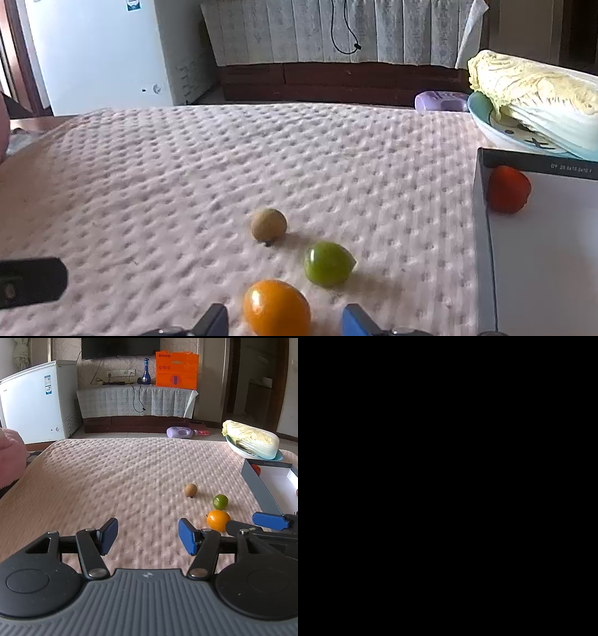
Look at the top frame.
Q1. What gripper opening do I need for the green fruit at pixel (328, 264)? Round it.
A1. Best guess: 3 centimeters.

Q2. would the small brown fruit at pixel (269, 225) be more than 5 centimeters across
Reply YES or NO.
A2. NO

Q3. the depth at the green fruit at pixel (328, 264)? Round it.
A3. The camera is 24 centimeters from the green fruit at pixel (328, 264).

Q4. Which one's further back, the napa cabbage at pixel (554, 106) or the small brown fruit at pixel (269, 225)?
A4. The napa cabbage, by depth.

